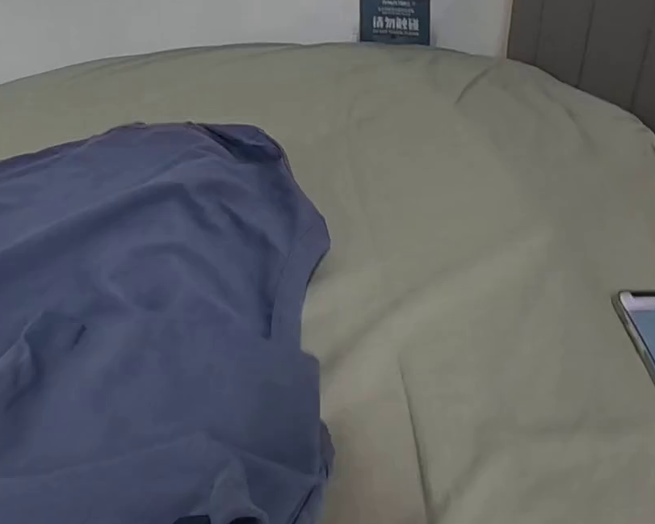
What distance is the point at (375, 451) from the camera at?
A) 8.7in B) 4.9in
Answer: A) 8.7in
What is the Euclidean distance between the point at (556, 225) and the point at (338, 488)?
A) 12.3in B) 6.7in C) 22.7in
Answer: A) 12.3in
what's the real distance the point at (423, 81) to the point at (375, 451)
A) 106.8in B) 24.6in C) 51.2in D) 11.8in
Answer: B) 24.6in
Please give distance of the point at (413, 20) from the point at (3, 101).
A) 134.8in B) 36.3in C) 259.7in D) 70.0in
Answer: B) 36.3in
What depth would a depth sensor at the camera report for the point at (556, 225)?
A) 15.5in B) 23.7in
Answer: A) 15.5in
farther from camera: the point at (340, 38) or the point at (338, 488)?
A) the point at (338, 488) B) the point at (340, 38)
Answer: B) the point at (340, 38)
